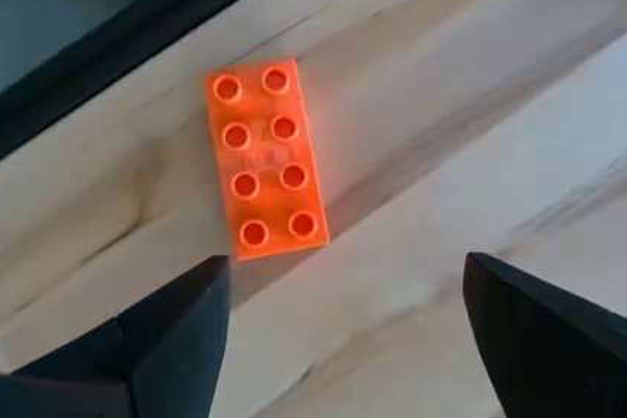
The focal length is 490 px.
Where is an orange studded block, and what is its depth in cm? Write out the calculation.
Pixel: (256, 97)
Endpoints: (247, 64), (282, 252)
Size in pixels = √((282 - 247)² + (252 - 64)²) = 191 px
Actual size ≈ 6.5 cm
Distance = focal length · actual size / size in pixels = 490 · 6.5 / 191 = 16.7 cm
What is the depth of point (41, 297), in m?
0.179
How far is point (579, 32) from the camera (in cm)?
19.0
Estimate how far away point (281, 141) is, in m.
0.161
